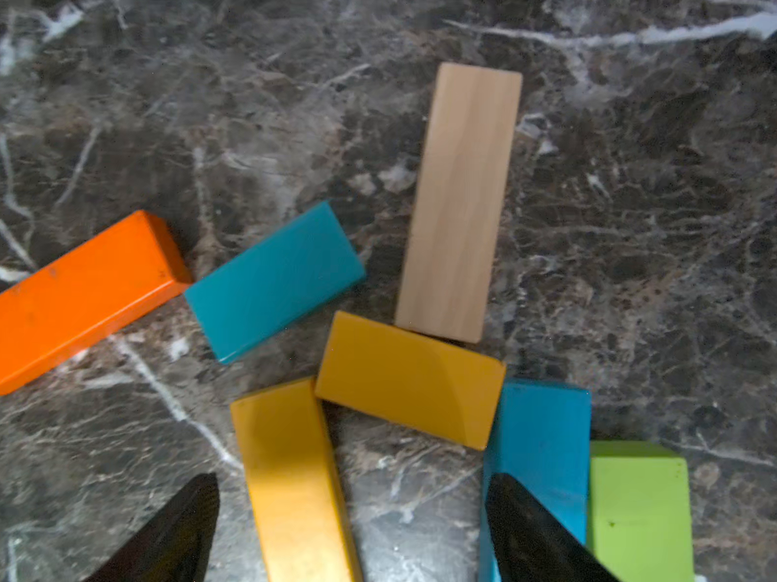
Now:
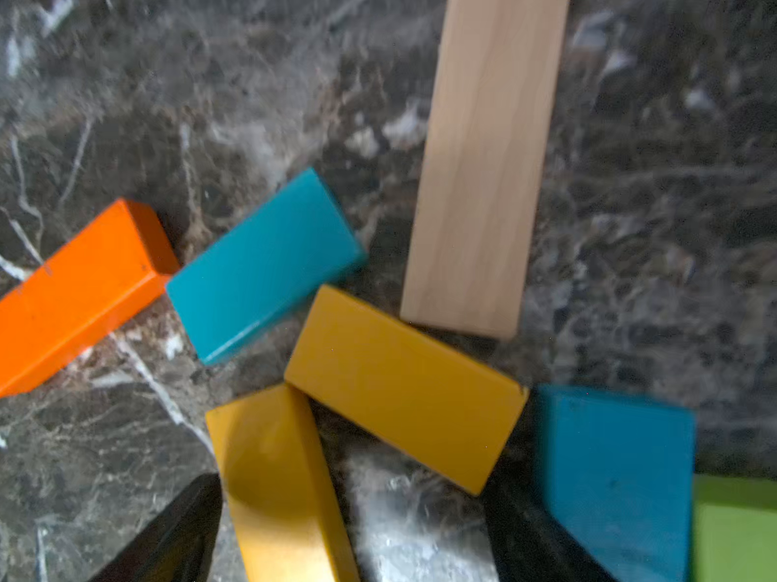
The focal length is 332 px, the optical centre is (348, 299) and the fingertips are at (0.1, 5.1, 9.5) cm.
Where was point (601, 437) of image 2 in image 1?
[536, 412]
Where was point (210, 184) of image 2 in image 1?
[222, 203]
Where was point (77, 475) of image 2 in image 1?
[62, 478]
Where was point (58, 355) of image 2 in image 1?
[53, 357]
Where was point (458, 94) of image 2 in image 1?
[443, 158]
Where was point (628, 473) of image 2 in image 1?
[551, 438]
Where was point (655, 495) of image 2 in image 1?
[567, 452]
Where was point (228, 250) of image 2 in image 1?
[246, 264]
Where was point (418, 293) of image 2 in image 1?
[410, 307]
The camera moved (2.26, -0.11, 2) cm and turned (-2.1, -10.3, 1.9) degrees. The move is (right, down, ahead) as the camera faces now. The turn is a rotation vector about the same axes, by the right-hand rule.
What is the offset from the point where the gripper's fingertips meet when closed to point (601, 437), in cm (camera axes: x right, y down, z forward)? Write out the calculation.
Same point in image 1: (536, 412)
Lens distortion: small
Corrected for the turn = (536, 412) rotated by (2.1, 10.3, -1.9) degrees = (626, 404)
Parallax in y = 404 - 437 = -33 px
Pixels from centre = 404 - 299 = 105 px
Depth = (focal length * move down - pixels from centre * move ahead) / parallax = (332 * (-0.11) - 105 * 2) / (-33) = (-36.52 - 210) / (-33) = -246.52 / (-33) = 7.5 cm
Right of the camera: about 5.7 cm
Down from the camera: about 2.9 cm
From the fingertips = (right, down, depth) - fingertips = (5.7, 2.9, 7.5) - (0.1, 5.1, 9.5) = (5.6, -2.2, -2.0) cm
Would closing now pinch that exact spot? no
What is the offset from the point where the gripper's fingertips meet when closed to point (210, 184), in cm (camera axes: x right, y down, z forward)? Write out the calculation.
Same point in image 1: (222, 203)
Lens distortion: small
Corrected for the turn = (222, 203) rotated by (2.1, 10.3, -1.9) degrees = (282, 198)
Parallax in x = 282 - 210 = 72 px
Pixels from centre = 282 - 348 = -66 px
Depth = (focal length * move right - pixels from centre * move ahead) / parallax = (332 * 2.26 - (-66) * 2) / 72 = (750.32 - (-132)) / 72 = 882.32 / 72 = 12.3 cm
Right of the camera: about -5.1 cm
Down from the camera: about -4.0 cm
From the fingertips = (right, down, depth) - fingertips = (-5.1, -4.0, 12.3) - (0.1, 5.1, 9.5) = (-5.2, -9.1, 2.8) cm
Would closing now pinch that exact spot? no
